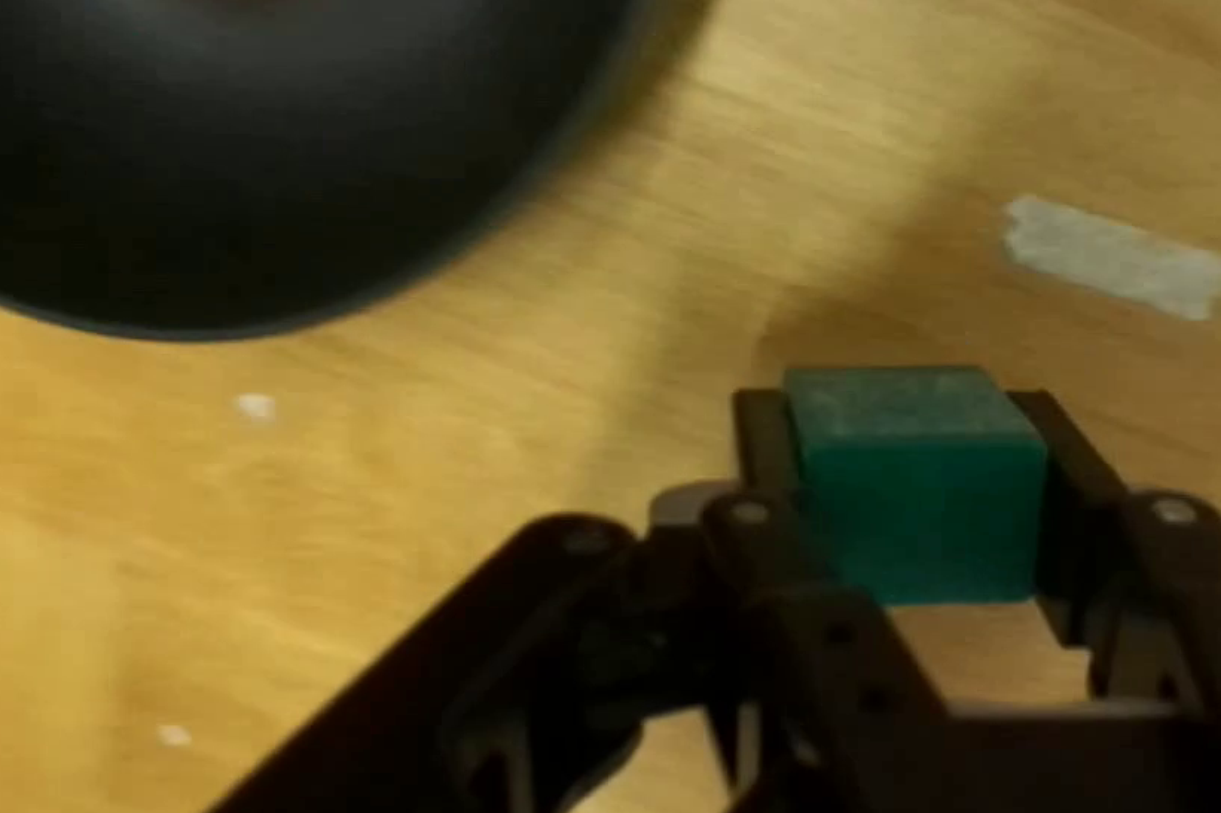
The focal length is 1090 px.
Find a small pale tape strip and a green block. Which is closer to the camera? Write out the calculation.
Small pale tape strip: at (1119, 259), depth ~ 20.2 cm
Green block: at (927, 514), depth ~ 14.7 cm
Comparison: 14.7 < 20.2
Answer: green block
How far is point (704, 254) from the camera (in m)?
0.214
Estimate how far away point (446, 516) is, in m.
0.242
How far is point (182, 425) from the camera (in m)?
0.245
